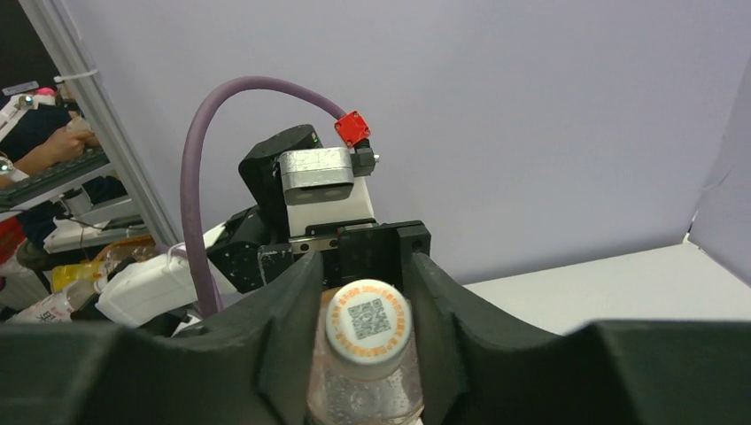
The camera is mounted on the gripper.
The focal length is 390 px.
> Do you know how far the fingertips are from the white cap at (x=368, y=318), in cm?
I'd put it at 2.8 cm.
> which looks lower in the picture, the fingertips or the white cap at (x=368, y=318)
The white cap at (x=368, y=318) is lower in the picture.
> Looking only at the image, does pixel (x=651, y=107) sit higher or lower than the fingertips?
In the image, pixel (x=651, y=107) appears higher than the fingertips.
